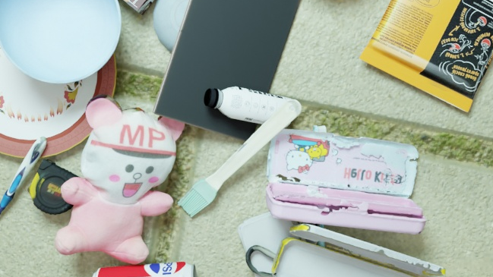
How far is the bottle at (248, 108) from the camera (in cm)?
88.7
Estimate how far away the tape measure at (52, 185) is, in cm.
92.5
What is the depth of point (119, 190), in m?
0.853
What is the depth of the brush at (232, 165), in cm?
90.1
